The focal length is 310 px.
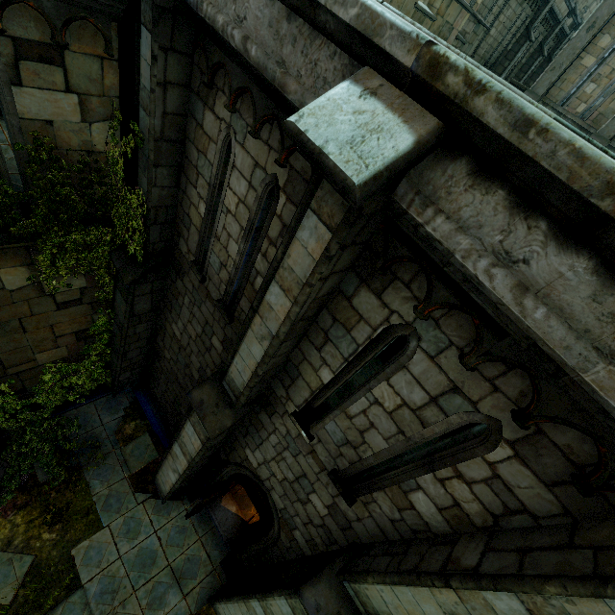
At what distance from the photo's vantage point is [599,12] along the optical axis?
11125 mm

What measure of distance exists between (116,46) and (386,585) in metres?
7.45

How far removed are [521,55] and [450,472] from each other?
27.1 m

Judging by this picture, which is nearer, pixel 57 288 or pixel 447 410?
pixel 447 410

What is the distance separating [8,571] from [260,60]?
413 inches

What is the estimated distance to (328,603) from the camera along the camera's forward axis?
4043mm

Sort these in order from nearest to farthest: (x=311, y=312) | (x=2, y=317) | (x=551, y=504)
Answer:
(x=551, y=504), (x=311, y=312), (x=2, y=317)

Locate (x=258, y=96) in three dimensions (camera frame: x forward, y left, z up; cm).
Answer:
(324, 51, 222)

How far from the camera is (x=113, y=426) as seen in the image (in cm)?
887

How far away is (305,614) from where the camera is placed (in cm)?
446

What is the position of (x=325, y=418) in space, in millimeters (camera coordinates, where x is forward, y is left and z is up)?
(4090, -236, -1476)

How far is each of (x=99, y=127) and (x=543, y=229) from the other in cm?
590

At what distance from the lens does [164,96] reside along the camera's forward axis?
13.2 feet

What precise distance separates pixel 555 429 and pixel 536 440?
182 mm

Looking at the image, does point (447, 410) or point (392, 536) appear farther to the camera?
point (392, 536)

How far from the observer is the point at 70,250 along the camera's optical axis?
18.8 feet

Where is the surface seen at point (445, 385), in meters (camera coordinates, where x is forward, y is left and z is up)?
(2.71, -1.21, -0.69)

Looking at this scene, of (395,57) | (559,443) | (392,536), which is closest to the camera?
(395,57)

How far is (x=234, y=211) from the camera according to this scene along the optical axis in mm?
4227

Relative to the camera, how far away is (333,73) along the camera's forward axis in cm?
237

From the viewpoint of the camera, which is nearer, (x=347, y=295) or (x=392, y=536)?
(x=347, y=295)

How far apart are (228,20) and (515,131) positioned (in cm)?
296

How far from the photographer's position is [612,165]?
1391 millimetres
